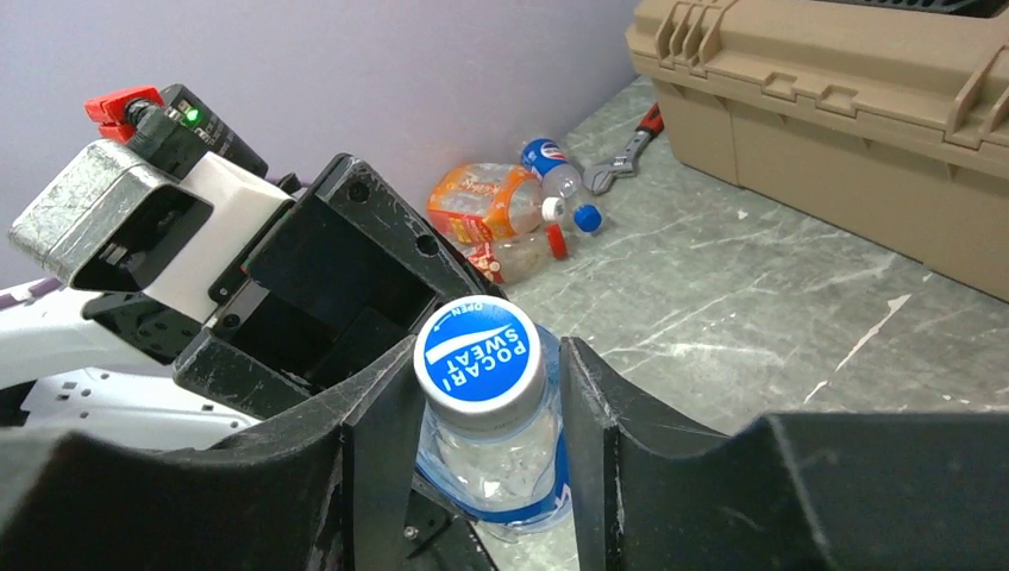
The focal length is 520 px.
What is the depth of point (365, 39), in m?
0.602
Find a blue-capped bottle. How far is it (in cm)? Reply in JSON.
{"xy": [544, 159], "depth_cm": 68.7}
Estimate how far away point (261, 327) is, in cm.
20.2
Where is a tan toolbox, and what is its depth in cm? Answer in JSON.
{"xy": [835, 101], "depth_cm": 38.6}
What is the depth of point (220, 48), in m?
0.529
